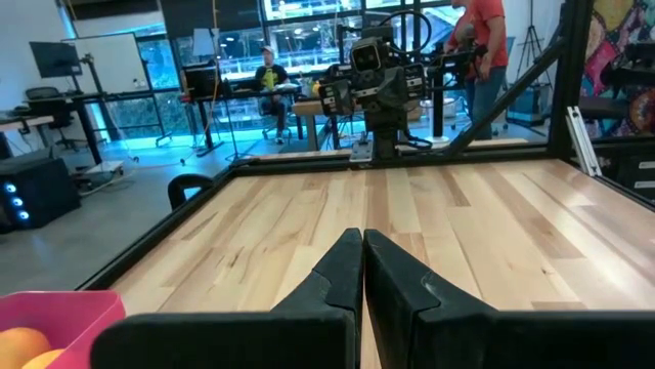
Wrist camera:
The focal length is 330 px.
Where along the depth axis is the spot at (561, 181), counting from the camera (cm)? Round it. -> 58 cm
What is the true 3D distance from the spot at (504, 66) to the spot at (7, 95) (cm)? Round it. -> 474 cm
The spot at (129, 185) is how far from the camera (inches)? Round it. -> 146 in
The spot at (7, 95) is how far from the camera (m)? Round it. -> 3.42 m
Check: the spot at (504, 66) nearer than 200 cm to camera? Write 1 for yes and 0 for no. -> 0
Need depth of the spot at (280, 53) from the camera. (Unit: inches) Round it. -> 164 in
